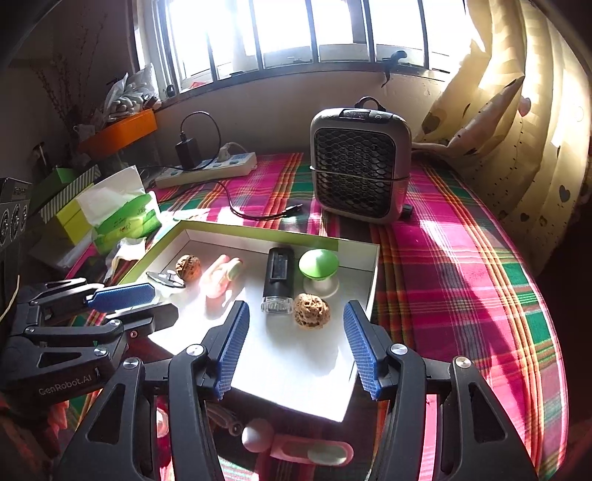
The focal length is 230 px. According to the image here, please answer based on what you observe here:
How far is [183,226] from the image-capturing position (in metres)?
0.272

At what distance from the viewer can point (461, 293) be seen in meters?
0.176

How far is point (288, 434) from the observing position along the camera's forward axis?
0.105m

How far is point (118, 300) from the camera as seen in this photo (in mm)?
133

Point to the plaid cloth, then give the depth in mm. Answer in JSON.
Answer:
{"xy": [462, 259], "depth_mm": 206}

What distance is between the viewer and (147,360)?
0.533 feet

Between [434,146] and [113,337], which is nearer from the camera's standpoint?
[113,337]

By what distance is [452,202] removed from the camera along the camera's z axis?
29.0 centimetres

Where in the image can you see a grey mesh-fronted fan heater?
(360,162)

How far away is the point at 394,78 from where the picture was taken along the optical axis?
1.263ft

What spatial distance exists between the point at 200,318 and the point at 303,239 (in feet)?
0.405

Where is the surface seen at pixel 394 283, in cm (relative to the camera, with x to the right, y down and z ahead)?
(9.5, 3.4, 20.0)

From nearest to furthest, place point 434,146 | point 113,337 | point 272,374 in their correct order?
1. point 113,337
2. point 272,374
3. point 434,146

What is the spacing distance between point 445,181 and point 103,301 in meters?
0.507

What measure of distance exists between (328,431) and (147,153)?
771mm

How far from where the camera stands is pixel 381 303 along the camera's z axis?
0.187 m

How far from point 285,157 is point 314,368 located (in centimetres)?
45.2

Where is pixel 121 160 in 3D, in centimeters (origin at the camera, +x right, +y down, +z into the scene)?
(-48.8, -25.0, 47.1)

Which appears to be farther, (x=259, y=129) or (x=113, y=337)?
(x=259, y=129)
